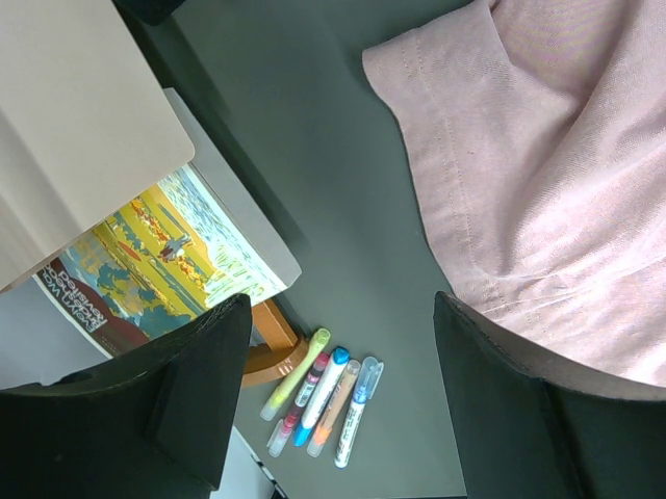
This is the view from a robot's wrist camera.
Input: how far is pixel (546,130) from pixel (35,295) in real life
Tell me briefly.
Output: 40.1cm
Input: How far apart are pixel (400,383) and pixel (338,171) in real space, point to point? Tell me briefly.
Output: Best guess: 16.7cm.
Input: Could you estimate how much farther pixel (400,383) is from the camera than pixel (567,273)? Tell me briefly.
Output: 9.9cm, approximately.
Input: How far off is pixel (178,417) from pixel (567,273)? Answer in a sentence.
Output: They're about 19.6cm apart.
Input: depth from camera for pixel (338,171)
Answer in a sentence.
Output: The depth is 24.4cm.
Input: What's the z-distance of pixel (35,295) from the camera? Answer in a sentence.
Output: The depth is 34.5cm.
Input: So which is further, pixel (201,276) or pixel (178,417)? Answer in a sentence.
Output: That's pixel (201,276).
